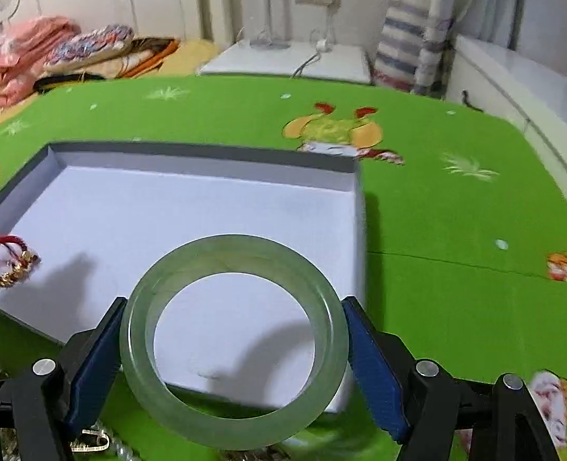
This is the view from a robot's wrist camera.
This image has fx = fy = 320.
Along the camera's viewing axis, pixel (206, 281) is 18.7 centimetres out.
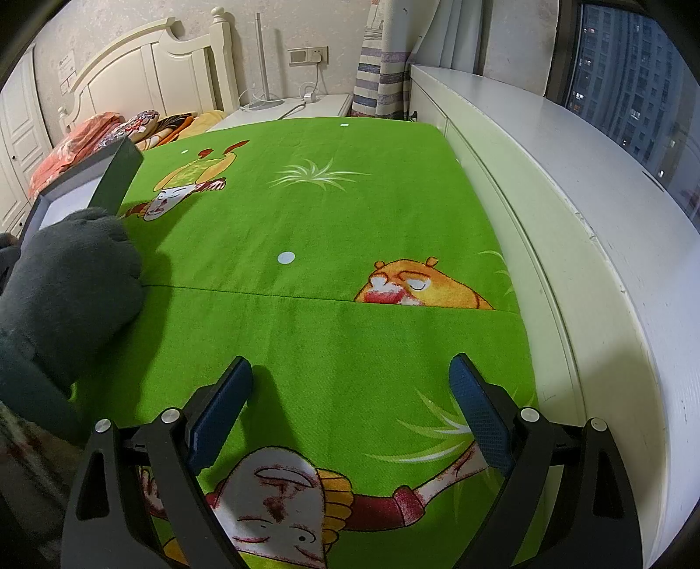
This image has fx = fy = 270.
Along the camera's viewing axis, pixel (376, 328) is 12.7 centimetres out.
